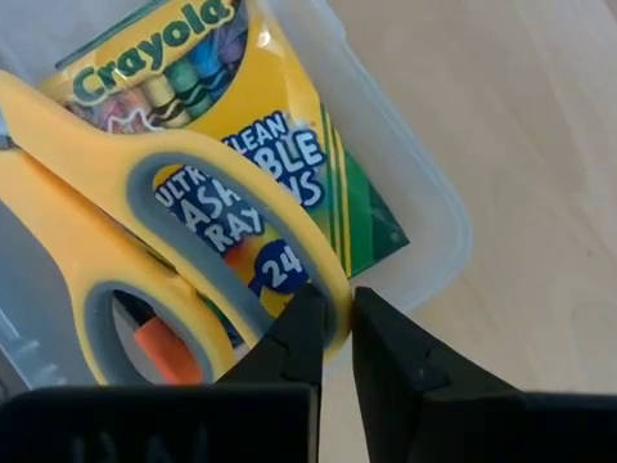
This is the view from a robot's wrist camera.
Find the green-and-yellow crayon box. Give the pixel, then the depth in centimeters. column 261, row 116, 11.3 centimetres
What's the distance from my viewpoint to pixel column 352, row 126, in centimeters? Around 15.1 centimetres.
